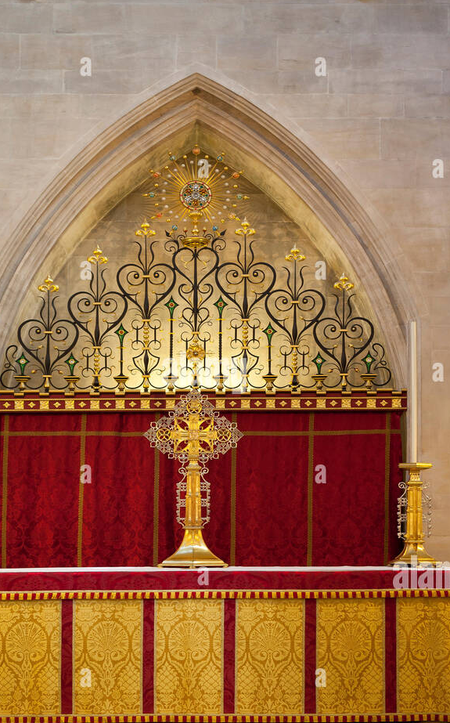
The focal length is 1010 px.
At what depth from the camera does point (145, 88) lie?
7.76m

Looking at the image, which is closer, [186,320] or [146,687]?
[146,687]

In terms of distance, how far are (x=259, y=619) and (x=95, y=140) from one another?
13.1 feet

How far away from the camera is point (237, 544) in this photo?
24.0 ft

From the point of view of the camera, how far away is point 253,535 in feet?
24.0

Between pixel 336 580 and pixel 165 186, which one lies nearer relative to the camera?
pixel 336 580

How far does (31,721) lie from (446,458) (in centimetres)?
353

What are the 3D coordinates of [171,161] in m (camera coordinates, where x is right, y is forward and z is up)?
(-0.45, 8.54, 1.66)

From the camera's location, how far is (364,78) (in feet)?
25.6

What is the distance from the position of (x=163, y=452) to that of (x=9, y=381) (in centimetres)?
181

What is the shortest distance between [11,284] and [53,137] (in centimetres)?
115

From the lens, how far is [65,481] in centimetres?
736

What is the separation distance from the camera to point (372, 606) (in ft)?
17.7

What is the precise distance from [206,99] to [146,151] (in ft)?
1.98

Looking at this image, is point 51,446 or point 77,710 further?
point 51,446

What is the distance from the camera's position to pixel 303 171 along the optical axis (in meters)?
7.85

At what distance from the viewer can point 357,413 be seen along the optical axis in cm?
746

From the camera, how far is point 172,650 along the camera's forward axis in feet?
17.5

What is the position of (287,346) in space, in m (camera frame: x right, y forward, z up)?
(0.50, 8.15, 0.12)

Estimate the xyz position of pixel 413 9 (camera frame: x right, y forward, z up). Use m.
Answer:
(1.43, 7.87, 2.66)

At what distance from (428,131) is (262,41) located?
4.69 ft
